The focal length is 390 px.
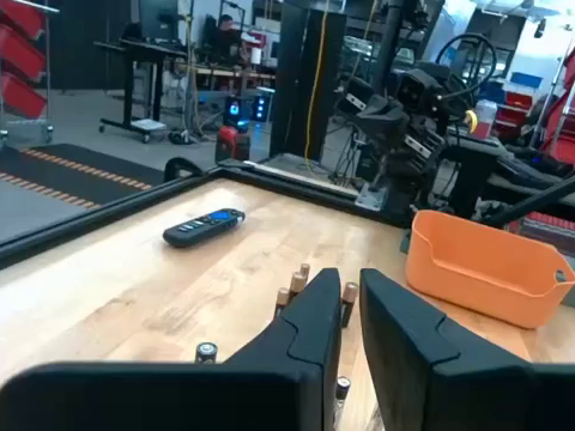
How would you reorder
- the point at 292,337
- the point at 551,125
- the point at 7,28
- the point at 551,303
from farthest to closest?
1. the point at 7,28
2. the point at 551,125
3. the point at 551,303
4. the point at 292,337

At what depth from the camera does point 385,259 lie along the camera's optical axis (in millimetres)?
589

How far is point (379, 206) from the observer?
30.17 inches

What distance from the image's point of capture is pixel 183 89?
462.2 cm

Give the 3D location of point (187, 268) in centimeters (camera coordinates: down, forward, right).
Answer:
(6.3, 46.7, -11.7)

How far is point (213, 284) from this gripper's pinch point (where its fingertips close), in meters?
0.36

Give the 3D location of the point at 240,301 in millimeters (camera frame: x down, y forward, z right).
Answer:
(93, 424, -50)

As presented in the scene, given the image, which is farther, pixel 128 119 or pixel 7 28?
pixel 128 119

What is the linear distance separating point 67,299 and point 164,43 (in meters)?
4.38

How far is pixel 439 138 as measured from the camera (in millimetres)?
624

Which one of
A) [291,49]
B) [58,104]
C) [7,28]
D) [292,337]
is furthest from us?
[58,104]

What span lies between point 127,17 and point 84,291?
5337 millimetres

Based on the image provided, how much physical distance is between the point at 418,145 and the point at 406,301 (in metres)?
0.57

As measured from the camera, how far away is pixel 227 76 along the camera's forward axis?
458.5 centimetres

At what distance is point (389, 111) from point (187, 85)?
4.25 meters

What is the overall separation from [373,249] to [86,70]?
17.008 feet

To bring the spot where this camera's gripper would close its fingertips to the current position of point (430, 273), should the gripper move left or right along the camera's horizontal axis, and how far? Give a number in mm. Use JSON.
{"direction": "right", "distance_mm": 168}

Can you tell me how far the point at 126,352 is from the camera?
330 millimetres

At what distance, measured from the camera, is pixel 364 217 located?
75.5cm

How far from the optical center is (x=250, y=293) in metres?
0.44

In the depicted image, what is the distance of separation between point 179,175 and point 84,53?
188.96 inches

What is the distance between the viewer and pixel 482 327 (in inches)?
17.91

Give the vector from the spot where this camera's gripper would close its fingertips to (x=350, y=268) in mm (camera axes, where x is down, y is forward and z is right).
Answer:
(55, 435, 71)

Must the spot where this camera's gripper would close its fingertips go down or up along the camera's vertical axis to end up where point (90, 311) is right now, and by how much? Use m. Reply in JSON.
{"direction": "down", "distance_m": 0.069}

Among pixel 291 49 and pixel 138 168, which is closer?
pixel 138 168

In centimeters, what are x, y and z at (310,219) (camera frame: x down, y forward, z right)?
(0.8, 69.3, 4.3)
